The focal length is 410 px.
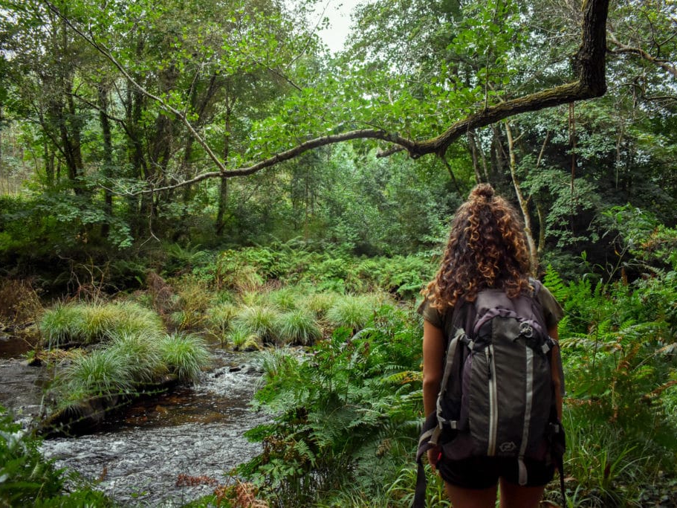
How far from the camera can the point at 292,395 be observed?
293cm

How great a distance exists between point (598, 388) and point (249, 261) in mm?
11804

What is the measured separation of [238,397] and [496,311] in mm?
5018

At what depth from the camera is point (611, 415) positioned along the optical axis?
8.59 feet

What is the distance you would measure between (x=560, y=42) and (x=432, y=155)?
5.93 meters

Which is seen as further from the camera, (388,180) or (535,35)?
(388,180)

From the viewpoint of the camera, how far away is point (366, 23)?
42.2 feet

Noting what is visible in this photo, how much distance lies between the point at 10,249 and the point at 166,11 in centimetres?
757

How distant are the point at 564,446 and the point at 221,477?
10.7ft

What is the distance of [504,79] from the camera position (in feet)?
15.2

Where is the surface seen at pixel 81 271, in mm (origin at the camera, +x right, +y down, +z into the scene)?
(-7224, 483, 11476)

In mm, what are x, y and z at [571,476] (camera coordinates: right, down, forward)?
(1380, 1321, 2497)

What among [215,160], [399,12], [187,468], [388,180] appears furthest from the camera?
[388,180]

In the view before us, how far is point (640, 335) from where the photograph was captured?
339 centimetres

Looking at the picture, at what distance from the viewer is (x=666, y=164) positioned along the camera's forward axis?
11022mm

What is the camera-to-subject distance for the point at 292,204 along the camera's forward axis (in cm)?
1685

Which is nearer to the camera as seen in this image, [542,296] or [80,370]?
[542,296]

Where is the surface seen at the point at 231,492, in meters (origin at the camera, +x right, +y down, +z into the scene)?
(-0.60, 1.33, 2.30)

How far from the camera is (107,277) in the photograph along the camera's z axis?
35.6 feet

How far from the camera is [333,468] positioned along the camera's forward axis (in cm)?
290

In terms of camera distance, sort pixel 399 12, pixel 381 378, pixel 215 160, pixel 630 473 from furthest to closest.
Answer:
pixel 399 12
pixel 215 160
pixel 381 378
pixel 630 473

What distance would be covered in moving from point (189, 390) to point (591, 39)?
21.0 ft

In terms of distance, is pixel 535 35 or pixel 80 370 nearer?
pixel 80 370
